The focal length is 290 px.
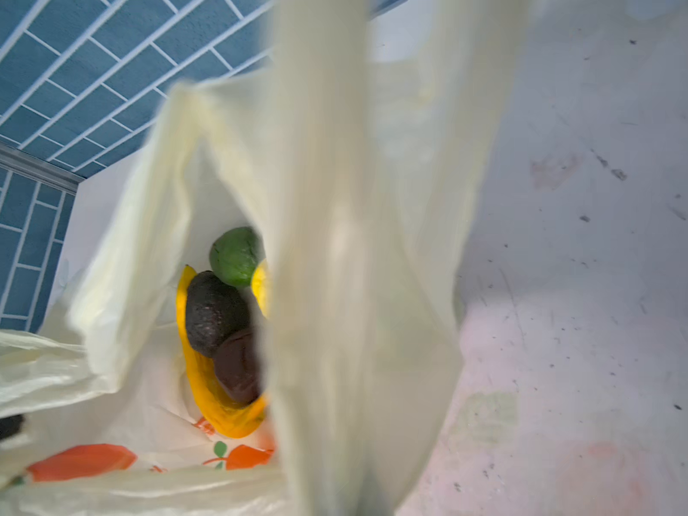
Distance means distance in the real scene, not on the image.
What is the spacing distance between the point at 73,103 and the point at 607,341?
2.372ft

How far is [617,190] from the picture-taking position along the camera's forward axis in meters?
0.189

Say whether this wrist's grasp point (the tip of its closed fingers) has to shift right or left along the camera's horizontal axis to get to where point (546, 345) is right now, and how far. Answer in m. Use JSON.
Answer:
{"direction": "right", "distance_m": 0.130}

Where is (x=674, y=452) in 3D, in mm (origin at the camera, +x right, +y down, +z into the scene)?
(171, 94, 147)

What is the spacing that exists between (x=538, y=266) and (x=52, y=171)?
87.7cm

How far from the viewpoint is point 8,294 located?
54.4 cm

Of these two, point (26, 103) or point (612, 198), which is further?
point (26, 103)

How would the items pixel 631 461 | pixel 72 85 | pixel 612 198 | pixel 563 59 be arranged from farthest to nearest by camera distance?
pixel 72 85
pixel 563 59
pixel 612 198
pixel 631 461

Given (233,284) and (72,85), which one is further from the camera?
(72,85)

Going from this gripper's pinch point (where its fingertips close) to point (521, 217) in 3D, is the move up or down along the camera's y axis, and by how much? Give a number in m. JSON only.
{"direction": "up", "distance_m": 0.081}

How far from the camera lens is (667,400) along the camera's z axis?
15.3 centimetres

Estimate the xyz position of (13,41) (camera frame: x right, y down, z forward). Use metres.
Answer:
(-0.429, -0.262, 0.386)

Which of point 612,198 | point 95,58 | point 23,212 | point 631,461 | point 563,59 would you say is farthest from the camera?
point 23,212

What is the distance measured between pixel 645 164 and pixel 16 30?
66.2 cm

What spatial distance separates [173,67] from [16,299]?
528 mm

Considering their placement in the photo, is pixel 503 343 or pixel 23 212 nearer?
pixel 503 343

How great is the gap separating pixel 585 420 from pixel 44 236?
897 millimetres

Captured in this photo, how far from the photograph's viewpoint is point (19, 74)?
42.7cm

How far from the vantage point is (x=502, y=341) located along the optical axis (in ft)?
0.639

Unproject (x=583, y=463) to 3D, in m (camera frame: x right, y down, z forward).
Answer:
(0.136, 0.109, 0.160)

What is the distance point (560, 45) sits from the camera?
231 millimetres

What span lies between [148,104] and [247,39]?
0.217 m

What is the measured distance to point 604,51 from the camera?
215 mm

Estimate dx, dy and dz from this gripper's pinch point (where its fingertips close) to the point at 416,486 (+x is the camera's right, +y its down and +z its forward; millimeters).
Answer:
(51, 93, 101)

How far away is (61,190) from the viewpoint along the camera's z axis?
644mm

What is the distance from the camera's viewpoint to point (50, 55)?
0.403 meters

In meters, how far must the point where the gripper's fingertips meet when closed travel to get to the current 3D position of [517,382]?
0.148
